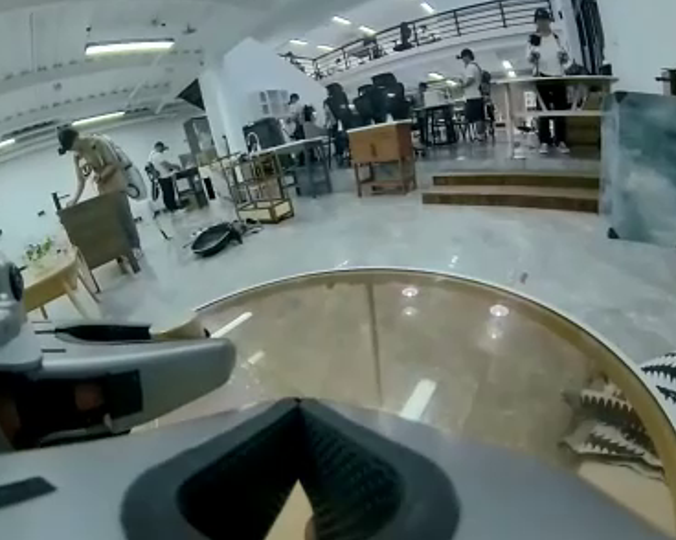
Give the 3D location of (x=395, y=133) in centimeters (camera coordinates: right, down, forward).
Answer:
(57.4, -130.2, 249.0)

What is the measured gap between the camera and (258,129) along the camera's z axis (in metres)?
4.058

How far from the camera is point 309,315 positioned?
0.371m

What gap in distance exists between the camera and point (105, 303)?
1562 millimetres

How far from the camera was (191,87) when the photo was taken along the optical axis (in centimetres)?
408.4

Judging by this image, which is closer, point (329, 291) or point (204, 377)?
point (204, 377)

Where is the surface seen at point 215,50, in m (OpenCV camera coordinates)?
(-1.885, -3.544, 3.464)

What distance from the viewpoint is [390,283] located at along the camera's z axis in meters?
0.357

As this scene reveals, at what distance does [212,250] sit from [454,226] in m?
1.820

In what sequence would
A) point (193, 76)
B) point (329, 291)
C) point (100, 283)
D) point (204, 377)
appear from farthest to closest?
point (193, 76) → point (100, 283) → point (329, 291) → point (204, 377)

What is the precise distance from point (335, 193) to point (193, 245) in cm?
194.6

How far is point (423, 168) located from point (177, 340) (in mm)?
3086

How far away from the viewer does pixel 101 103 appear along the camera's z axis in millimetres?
3457

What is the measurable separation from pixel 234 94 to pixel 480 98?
4.040 metres

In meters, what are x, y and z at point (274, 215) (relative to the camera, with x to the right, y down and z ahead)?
(-0.606, -0.522, 2.591)

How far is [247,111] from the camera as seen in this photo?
4190 mm

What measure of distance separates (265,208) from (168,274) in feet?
3.768

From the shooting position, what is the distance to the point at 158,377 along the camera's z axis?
0.330ft

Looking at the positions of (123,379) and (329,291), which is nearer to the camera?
(123,379)

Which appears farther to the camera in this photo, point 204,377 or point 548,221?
point 548,221

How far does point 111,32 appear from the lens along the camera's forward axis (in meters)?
2.020

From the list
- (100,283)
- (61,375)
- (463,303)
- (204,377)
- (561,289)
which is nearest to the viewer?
(61,375)

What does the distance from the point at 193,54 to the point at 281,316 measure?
16.733 ft
